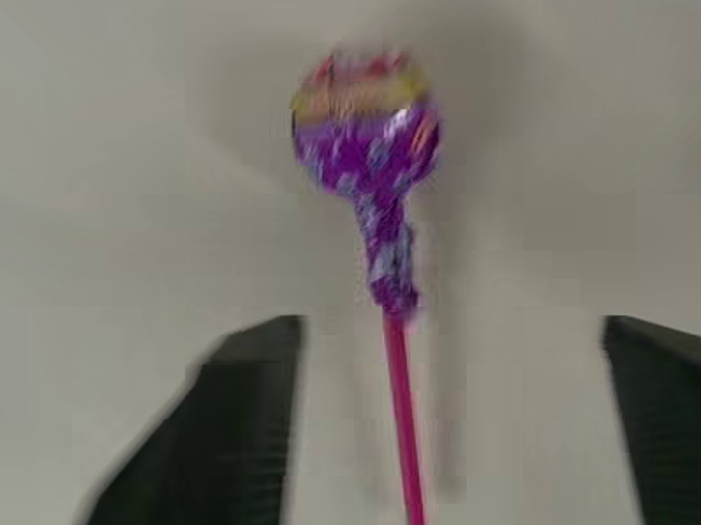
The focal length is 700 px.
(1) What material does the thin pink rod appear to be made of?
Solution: The thin pink rod appears to be made of plastic.
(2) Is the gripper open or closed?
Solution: The gripper is open.
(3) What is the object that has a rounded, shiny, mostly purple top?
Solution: The object is a wrapped lollipop.
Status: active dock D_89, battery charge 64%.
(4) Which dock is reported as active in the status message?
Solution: The active dock is reported as D_89.
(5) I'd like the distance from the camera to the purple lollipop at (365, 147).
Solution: approx. 0.11 m
